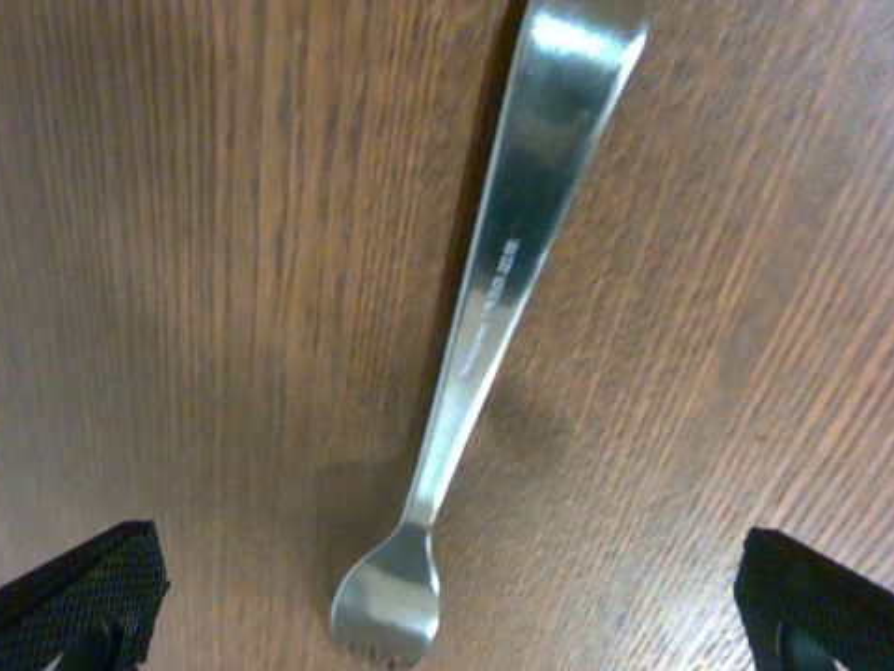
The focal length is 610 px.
From the wrist camera, does the thin metal utensil show up left or right of the gripper? Answer: The lateral correction needed for the thin metal utensil is to the right.
What up/down adjustment of the end effector, in its own frame, centers it on the thin metal utensil, in cm? Answer: According to the wrist camera, the thin metal utensil sits relative to the claw's center line at 7 cm up.
Approach-axis distance from fingertips to the thin metal utensil, please. I need it in cm. Answer: The forward offset of the thin metal utensil from the gripper's fingertips along the gripper's pointing direction is 3 cm.
